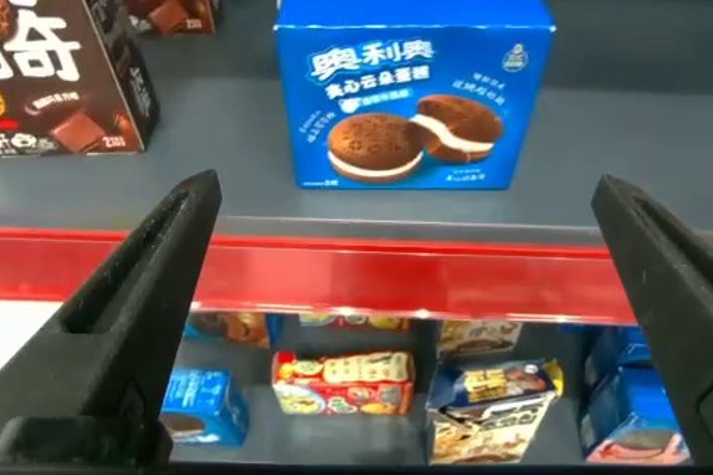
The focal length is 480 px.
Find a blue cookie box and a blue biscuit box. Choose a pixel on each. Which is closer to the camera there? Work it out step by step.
Blue cookie box: at (628, 408), depth ≈ 46.0 cm
Blue biscuit box: at (413, 31), depth ≈ 19.1 cm
Depths: 19.1 < 46.0
Closer to the camera: blue biscuit box
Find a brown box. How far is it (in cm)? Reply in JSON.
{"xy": [21, 46], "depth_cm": 22.2}
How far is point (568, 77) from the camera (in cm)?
32.2
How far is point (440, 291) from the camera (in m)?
0.24
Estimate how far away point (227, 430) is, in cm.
51.7
